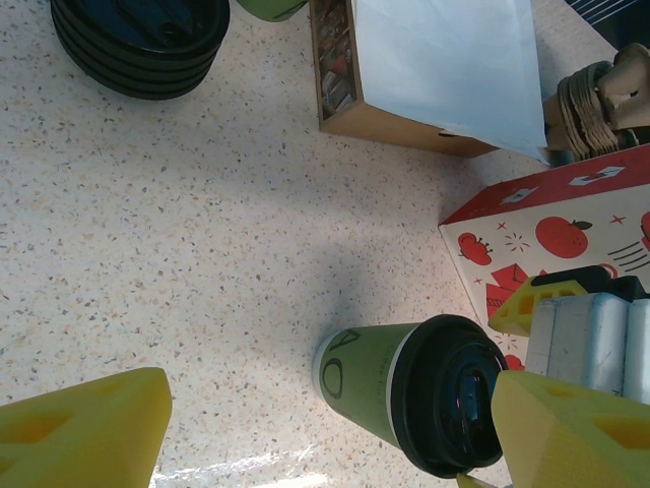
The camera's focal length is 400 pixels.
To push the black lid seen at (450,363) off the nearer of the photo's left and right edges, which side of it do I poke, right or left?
Left.
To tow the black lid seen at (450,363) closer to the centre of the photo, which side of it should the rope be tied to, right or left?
Left.
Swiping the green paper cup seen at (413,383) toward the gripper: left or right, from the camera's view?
Left.
